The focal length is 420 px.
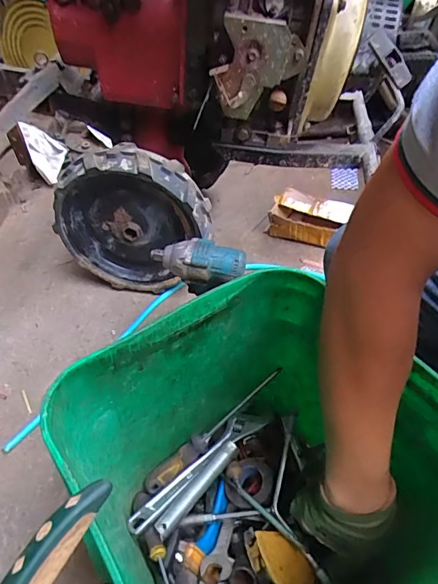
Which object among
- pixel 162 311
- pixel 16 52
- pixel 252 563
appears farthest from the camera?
pixel 16 52

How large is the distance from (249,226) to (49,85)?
0.518 meters

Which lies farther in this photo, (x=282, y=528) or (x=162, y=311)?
(x=162, y=311)

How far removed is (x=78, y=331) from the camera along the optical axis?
2.738 ft

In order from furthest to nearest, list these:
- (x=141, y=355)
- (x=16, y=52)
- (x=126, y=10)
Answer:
1. (x=16, y=52)
2. (x=126, y=10)
3. (x=141, y=355)

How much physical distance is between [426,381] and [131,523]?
0.395 meters

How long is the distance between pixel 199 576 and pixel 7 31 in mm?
1634

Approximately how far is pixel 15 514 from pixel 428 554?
541 millimetres

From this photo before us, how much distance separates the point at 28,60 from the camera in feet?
4.992

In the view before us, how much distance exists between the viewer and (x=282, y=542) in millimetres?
475

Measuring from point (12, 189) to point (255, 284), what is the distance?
95.7cm

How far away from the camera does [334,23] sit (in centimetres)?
55.9

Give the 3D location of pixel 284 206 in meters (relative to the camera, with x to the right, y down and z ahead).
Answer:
(0.148, -0.194, 0.983)

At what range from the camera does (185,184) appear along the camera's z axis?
28.25 inches

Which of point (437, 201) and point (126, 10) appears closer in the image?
point (437, 201)

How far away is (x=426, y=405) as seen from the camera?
1.228ft

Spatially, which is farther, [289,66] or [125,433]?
[289,66]

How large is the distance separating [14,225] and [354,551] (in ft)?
3.385

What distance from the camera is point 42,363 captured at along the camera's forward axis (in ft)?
2.558

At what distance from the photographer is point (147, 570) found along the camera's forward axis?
18.63 inches

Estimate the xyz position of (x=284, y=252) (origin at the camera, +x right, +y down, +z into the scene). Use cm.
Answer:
(15.0, -8.8, 97.4)

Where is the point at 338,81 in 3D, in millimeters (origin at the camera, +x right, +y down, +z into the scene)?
(171, -301, 631)

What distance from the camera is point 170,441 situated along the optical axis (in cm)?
55.9
